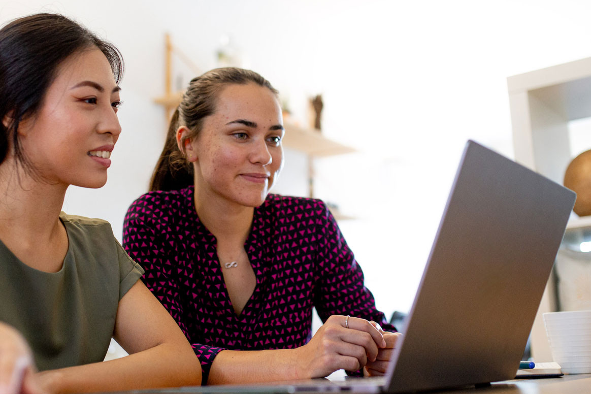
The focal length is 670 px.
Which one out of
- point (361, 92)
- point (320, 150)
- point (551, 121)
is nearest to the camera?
point (551, 121)

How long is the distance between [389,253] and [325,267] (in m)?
4.90

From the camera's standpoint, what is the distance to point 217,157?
1.57 metres

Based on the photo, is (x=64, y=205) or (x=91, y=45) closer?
(x=91, y=45)

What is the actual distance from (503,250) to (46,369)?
68cm

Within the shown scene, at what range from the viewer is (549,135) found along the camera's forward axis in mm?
2081

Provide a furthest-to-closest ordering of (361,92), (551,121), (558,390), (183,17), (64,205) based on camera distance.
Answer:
(361,92)
(183,17)
(64,205)
(551,121)
(558,390)

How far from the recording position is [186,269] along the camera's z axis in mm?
1455

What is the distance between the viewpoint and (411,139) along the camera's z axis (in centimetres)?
673

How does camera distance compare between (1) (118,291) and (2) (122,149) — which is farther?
(2) (122,149)

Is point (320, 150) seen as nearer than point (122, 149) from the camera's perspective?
No

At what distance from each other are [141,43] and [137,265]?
2255mm

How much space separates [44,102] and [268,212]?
2.37 feet

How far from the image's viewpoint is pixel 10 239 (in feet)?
3.24

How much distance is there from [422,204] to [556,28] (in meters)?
2.50

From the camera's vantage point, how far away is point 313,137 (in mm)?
4140

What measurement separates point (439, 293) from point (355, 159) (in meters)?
5.03

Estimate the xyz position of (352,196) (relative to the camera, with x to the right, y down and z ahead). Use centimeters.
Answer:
(46, 0, 546)

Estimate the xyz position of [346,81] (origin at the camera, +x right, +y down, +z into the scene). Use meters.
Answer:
(0.41, -0.92, 5.38)

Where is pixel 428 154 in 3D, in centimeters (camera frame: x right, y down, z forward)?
(137, -44, 701)

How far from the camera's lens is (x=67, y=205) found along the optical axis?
8.81ft

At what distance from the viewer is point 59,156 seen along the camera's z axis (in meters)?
1.06

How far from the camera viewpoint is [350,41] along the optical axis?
17.0ft
